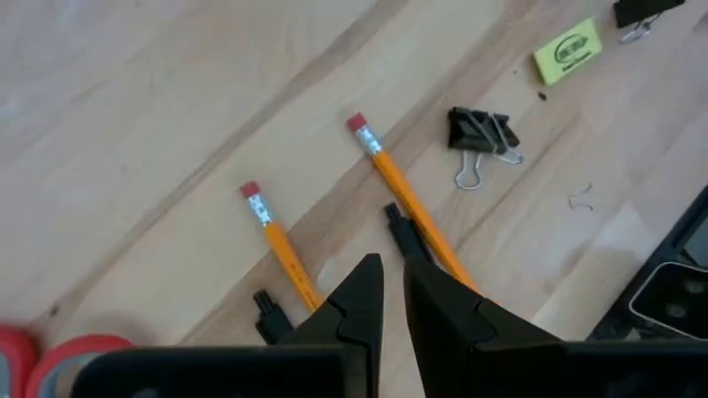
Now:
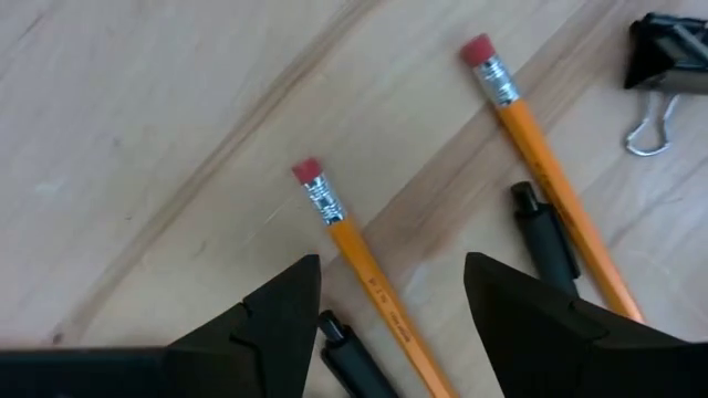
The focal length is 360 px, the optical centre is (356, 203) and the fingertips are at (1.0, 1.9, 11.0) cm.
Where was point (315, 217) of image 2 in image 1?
[254, 221]
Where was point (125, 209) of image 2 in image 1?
[123, 213]
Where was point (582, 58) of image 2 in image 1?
[422, 129]
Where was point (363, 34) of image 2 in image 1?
[287, 111]
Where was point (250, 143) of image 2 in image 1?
[212, 172]
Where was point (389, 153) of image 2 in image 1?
[304, 182]
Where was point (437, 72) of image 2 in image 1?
[334, 134]
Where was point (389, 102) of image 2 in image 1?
[304, 151]
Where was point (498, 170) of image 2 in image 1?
[376, 196]
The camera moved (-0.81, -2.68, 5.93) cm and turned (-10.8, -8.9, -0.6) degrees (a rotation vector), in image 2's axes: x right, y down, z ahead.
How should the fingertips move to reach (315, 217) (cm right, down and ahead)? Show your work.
In image 1: (254, 221)
Lens distortion: small
Without the rotation = (254, 221) rotated by (10.8, 8.9, 0.6) degrees = (312, 152)
Parallax in y = 152 − 217 = -65 px
Pixels from centre = 152 − 203 = -51 px
Depth = (focal length × move down − pixels from centre × move ahead) ÷ parallax = (360 × (-2.68) − (-51) × 5.93) ÷ (-65) = (-964.8 − (-302.43)) ÷ (-65) = -662.37 ÷ (-65) = 10.2 cm
Right of the camera = (x − centre x) × depth ÷ focal length = (315 − 356) × 10.2 ÷ 360 = -1.2 cm
Down from the camera = (y − centre y) × depth ÷ focal length = (217 − 203) × 10.2 ÷ 360 = 0.4 cm
Offset = (right, down, depth) − fingertips = (-1.2, 0.4, 10.2) − (1.0, 1.9, 11.0) = (-2.2, -1.5, -0.8) cm
Would closing now pinch that exact spot? maybe
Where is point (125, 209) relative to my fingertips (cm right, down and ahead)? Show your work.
In image 1: (123, 213)
Lens distortion: small
Without the rotation = (123, 213) rotated by (10.8, 8.9, 0.6) degrees = (194, 144)
Parallax in x = 194 − 125 = 69 px
Pixels from centre = 194 − 356 = -162 px
Depth = (focal length × move right − pixels from centre × move ahead) ÷ parallax = (360 × (-0.81) − (-162) × 5.93) ÷ 69 = (-291.6 − (-960.66)) ÷ 69 = 669.06 ÷ 69 = 9.7 cm
Right of the camera = (x − centre x) × depth ÷ focal length = (125 − 356) × 9.7 ÷ 360 = -6.2 cm
Down from the camera = (y − centre y) × depth ÷ focal length = (209 − 203) × 9.7 ÷ 360 = 0.2 cm
Offset = (right, down, depth) − fingertips = (-6.2, 0.2, 9.7) − (1.0, 1.9, 11.0) = (-7.2, -1.7, -1.3) cm
Would closing now pinch that exact spot? no
